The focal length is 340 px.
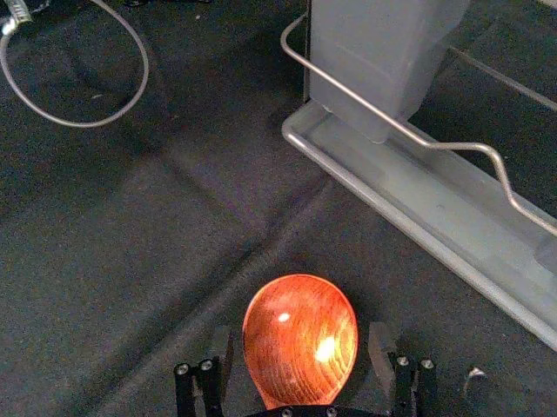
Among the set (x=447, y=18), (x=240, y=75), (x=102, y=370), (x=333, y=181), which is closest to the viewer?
(x=447, y=18)

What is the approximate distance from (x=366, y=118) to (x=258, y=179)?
0.09m

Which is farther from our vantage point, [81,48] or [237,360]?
[81,48]

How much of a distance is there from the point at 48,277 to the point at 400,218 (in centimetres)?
22.8

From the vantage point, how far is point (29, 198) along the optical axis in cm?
24.3

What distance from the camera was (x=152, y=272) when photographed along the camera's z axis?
0.722 feet

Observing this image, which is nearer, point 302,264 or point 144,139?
point 302,264

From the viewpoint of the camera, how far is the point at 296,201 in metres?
0.24

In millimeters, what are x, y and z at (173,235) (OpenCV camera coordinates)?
(-70, 18, 230)

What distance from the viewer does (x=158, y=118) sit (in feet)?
0.88

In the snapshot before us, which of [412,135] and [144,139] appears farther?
[144,139]

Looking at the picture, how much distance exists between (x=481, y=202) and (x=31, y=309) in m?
0.29

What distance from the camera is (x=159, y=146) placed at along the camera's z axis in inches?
10.16

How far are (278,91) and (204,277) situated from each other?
157mm

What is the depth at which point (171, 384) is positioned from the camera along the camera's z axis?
0.635 feet

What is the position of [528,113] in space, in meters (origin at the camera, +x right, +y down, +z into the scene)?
(0.195, -0.075, 0.263)

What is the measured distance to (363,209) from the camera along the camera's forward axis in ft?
0.76

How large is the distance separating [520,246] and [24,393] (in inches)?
11.99

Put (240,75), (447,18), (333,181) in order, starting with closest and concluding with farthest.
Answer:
(447,18)
(333,181)
(240,75)

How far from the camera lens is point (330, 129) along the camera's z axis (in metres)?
0.25

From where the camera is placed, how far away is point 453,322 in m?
0.20

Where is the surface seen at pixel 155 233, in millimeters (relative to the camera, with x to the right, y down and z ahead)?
(-83, 16, 231)

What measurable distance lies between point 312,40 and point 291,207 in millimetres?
105
